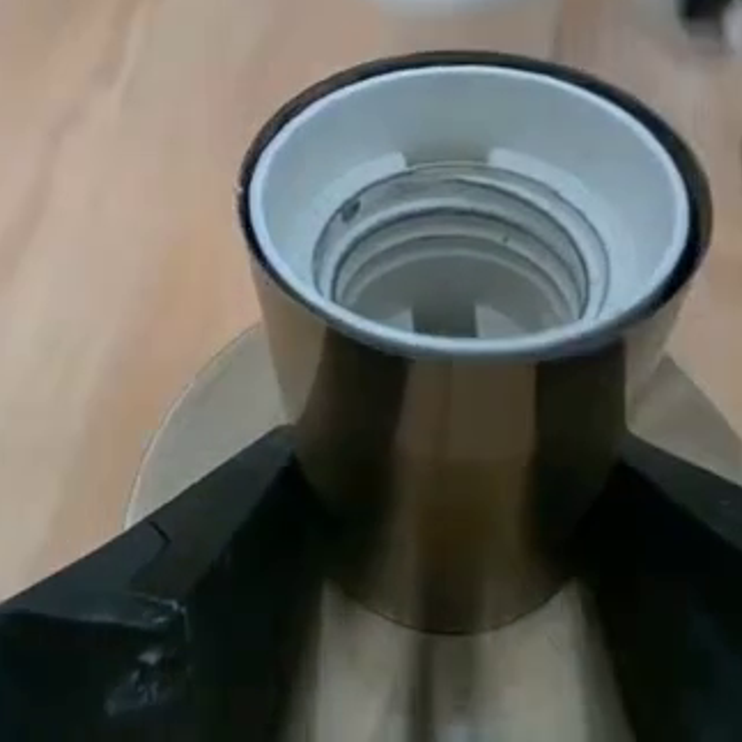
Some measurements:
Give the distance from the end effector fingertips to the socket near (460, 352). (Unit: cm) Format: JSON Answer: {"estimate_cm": 5.2}
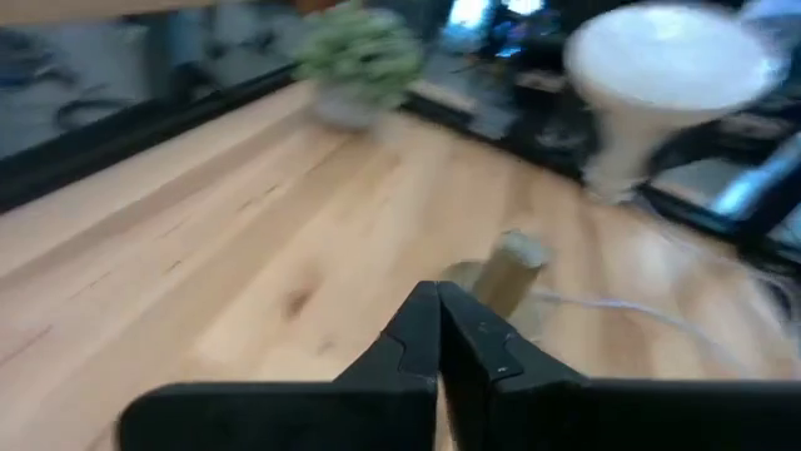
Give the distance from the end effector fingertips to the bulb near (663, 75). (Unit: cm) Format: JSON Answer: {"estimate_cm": 20.2}
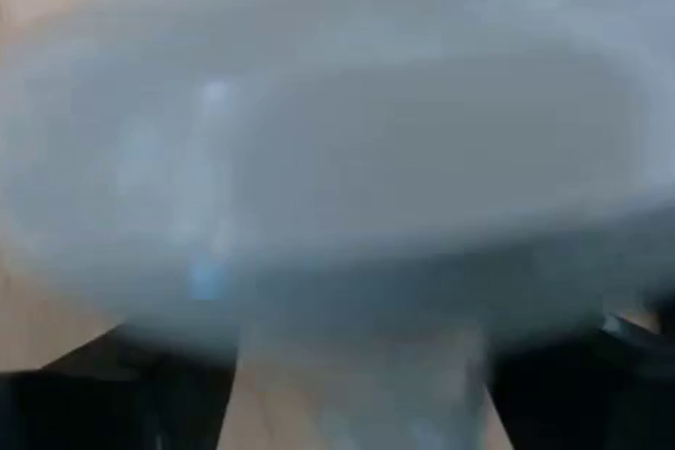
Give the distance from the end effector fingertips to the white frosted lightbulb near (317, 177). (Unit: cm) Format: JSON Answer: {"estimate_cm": 2.4}
